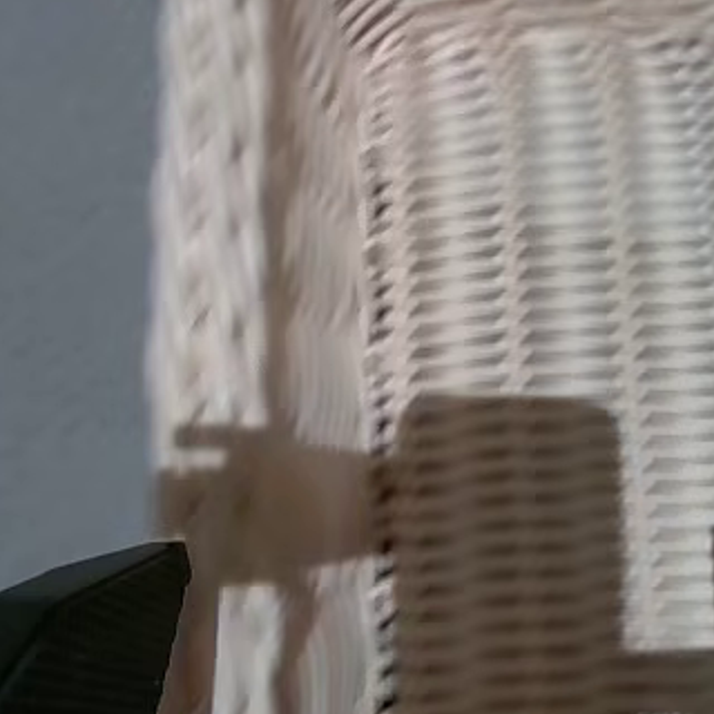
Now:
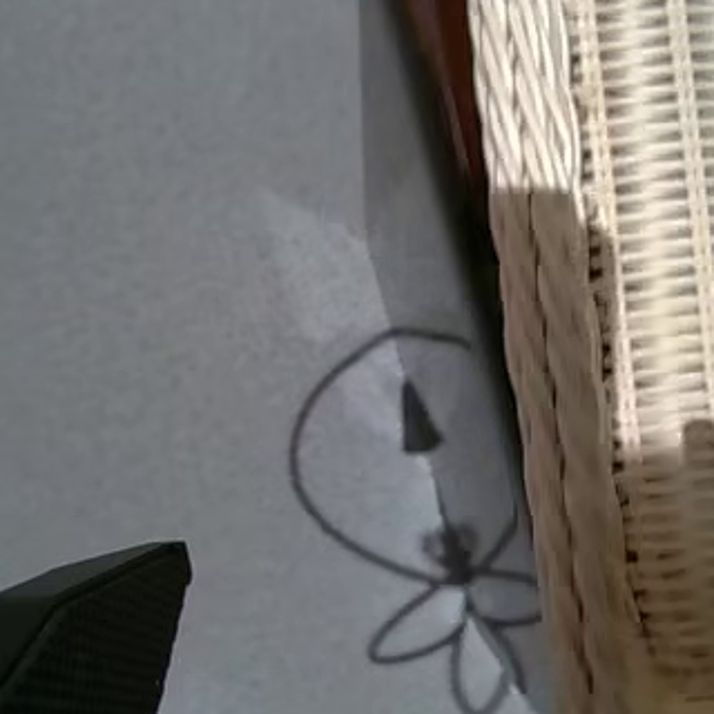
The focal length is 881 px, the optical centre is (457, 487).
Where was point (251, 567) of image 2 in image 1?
out of view
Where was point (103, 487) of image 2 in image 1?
out of view
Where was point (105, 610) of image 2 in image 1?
on the gripper
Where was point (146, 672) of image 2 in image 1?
on the gripper
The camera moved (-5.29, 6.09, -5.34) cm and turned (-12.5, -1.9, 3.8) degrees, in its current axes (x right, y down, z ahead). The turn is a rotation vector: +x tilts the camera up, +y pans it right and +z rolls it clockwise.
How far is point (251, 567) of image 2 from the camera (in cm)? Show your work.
Match in image 1: out of view, so can't triangulate
Depth by eye ~ 61.0 cm
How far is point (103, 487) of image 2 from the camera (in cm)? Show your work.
Match in image 1: out of view, so can't triangulate
Depth by eye ~ 61.5 cm
